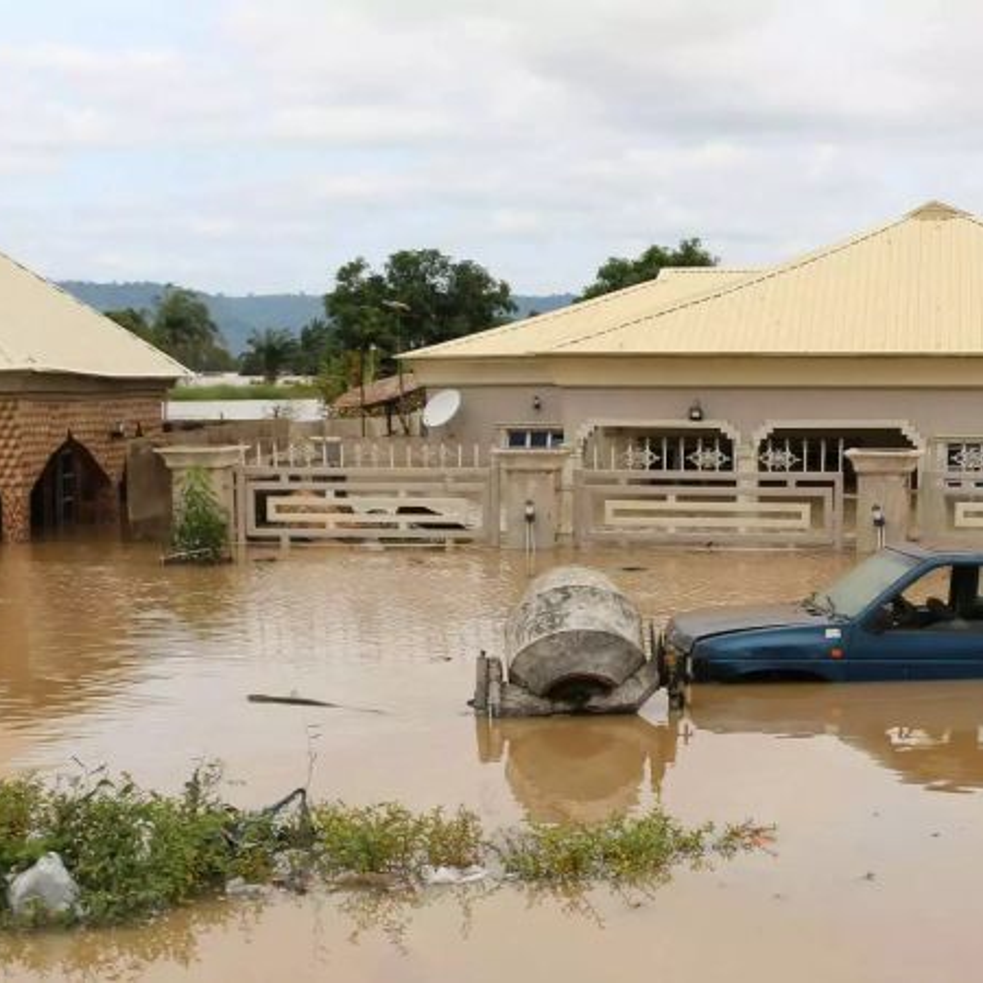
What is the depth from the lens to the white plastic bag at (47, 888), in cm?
807.0
